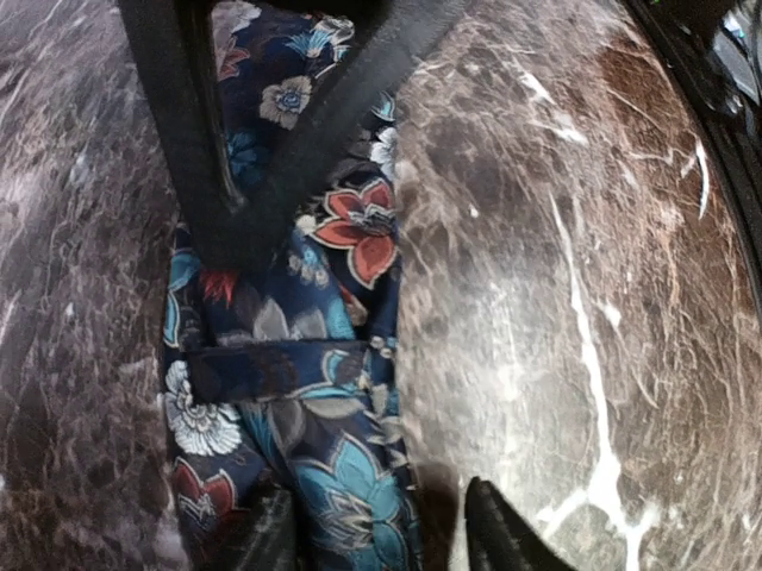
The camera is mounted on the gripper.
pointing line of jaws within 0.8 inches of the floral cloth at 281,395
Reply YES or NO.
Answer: NO
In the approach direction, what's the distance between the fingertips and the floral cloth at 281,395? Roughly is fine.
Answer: About 1 centimeter, forward only.
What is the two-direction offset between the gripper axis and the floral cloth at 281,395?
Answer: Move 0.9 inches to the left and 1.1 inches up.
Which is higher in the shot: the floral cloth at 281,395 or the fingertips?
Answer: The floral cloth at 281,395 is higher in the shot.
